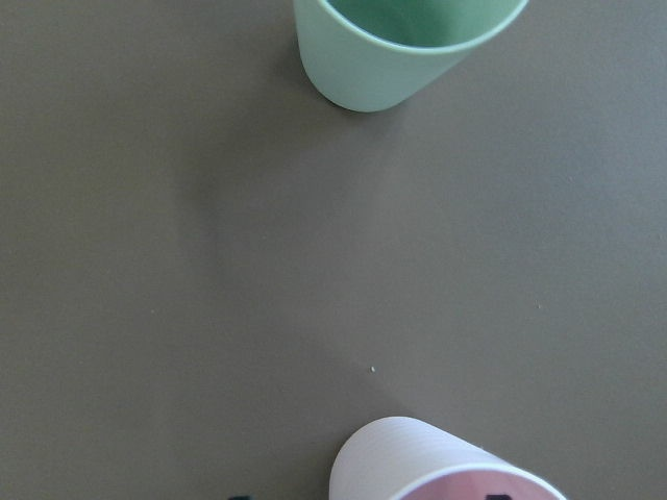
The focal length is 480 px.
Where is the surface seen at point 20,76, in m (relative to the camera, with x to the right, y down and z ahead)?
(-0.128, -0.072, 0.197)

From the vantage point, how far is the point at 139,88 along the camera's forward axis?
204 mm

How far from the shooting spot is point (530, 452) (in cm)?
22.1

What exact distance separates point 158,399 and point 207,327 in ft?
0.114

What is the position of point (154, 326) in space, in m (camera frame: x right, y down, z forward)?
(-0.074, 0.030, 0.200)

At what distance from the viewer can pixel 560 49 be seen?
234 mm

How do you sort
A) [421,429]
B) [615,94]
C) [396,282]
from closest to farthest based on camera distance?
[421,429] < [396,282] < [615,94]

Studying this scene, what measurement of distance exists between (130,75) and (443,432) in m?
0.197

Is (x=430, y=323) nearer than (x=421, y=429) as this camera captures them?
No

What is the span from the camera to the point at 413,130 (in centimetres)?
22.1

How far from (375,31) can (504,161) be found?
8.4 cm

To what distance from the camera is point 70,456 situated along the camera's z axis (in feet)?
0.633

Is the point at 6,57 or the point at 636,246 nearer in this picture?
the point at 6,57

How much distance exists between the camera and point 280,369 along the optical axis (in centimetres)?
20.7

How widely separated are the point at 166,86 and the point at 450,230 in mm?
139

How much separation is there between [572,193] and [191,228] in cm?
17.7

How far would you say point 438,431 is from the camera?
196mm

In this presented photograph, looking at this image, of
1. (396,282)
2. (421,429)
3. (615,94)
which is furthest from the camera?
(615,94)

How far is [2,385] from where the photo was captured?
0.626 ft

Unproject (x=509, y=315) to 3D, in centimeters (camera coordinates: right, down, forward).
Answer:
(8.1, 2.9, 22.3)

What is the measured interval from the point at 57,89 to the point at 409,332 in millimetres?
181

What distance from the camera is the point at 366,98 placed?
19.1cm

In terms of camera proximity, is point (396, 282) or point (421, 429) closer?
point (421, 429)
